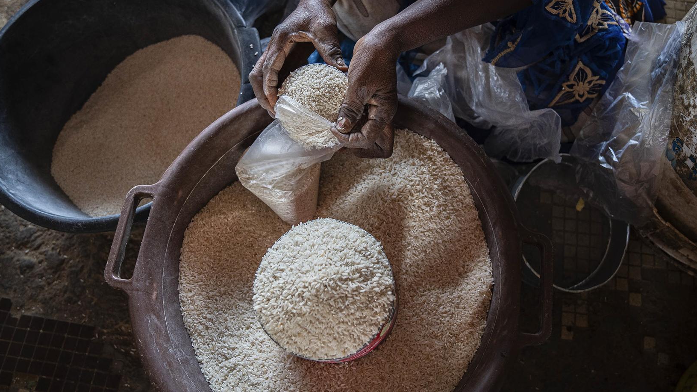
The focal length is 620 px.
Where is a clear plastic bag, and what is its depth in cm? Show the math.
Location: (631, 126)
Edges: (607, 213), (659, 24)
Apparent size = sqrt((659 - 607)^2 + (213 - 24)^2) = 196 px
Actual size ≈ 26.6 cm
Depth = focal length * actual size / apparent size = 620 * 26.6 / 196 = 84.1 cm
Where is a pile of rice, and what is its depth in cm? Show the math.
Location: (142, 119)
Edges: (63, 191), (222, 49)
Apparent size = sqrt((222 - 63)^2 + (191 - 49)^2) = 213 px
Actual size ≈ 33.4 cm
Depth = focal length * actual size / apparent size = 620 * 33.4 / 213 = 97.2 cm
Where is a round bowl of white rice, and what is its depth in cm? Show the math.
Location: (324, 291)
Edges: (273, 243), (381, 341)
Apparent size = sqrt((381 - 273)^2 + (341 - 243)^2) = 146 px
Actual size ≈ 14.7 cm
Depth = focal length * actual size / apparent size = 620 * 14.7 / 146 = 62.4 cm
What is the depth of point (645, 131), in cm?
81.4
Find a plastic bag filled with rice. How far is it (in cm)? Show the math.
Location: (295, 143)
Edges: (272, 210), (324, 65)
Apparent size = sqrt((324 - 272)^2 + (210 - 65)^2) = 154 px
Actual size ≈ 17.6 cm
Depth = focal length * actual size / apparent size = 620 * 17.6 / 154 = 70.9 cm
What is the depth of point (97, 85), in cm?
103.8
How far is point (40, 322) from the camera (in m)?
0.928
